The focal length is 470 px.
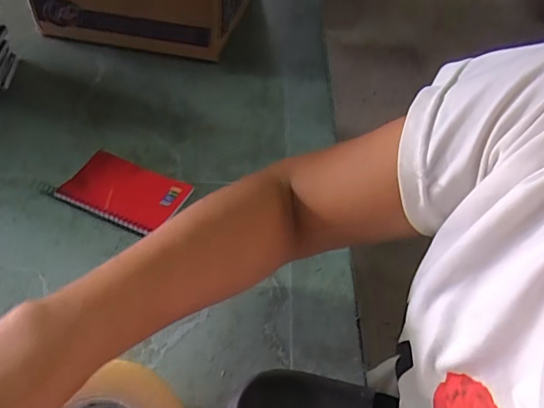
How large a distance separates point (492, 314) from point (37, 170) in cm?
49.9

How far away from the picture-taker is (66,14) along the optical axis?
69.0 centimetres

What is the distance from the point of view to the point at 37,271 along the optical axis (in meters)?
0.457

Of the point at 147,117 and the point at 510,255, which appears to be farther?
the point at 147,117

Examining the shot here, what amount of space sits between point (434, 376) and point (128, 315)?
16.7 centimetres

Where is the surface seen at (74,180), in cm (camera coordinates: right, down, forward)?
(-22.1, -2.6, 53.3)

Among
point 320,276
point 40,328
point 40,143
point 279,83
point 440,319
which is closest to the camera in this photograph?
point 40,328

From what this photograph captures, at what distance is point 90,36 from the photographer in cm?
71.0

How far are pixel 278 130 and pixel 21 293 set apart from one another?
1.137 ft

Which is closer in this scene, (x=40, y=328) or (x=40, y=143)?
(x=40, y=328)

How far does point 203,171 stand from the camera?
0.554 metres

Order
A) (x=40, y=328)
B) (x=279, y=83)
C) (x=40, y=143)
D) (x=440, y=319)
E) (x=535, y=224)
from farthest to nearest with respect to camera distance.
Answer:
(x=279, y=83), (x=40, y=143), (x=440, y=319), (x=535, y=224), (x=40, y=328)

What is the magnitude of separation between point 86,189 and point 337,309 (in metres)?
0.298

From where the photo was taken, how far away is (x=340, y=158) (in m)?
0.337

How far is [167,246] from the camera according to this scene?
270 millimetres

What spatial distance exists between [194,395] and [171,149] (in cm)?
29.6

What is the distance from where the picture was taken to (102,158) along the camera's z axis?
1.777ft

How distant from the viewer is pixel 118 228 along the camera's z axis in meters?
0.493

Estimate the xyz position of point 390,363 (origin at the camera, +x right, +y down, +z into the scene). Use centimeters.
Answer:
(13.1, 17.7, 52.7)

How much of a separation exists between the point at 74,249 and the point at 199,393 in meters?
0.193

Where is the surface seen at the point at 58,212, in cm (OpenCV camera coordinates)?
(-22.6, 0.9, 50.3)

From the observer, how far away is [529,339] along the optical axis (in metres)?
0.230

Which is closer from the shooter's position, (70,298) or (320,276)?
(70,298)
